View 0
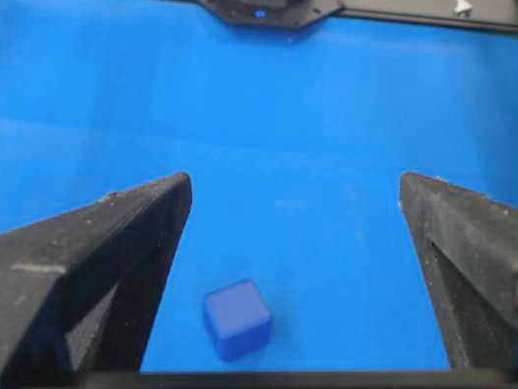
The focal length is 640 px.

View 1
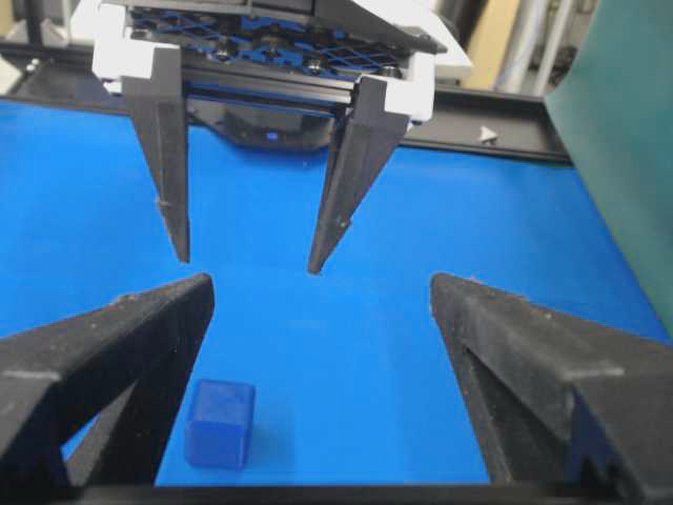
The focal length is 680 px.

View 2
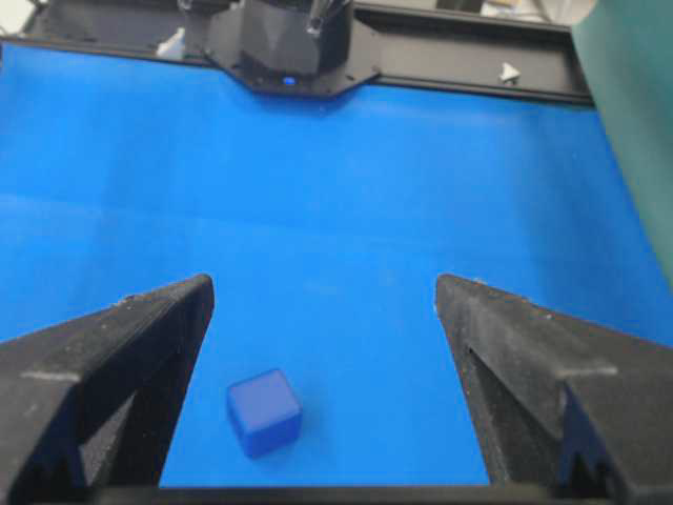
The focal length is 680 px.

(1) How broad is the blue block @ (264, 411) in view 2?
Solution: 4.7cm
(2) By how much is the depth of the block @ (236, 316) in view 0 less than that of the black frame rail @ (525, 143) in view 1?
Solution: 40.5cm
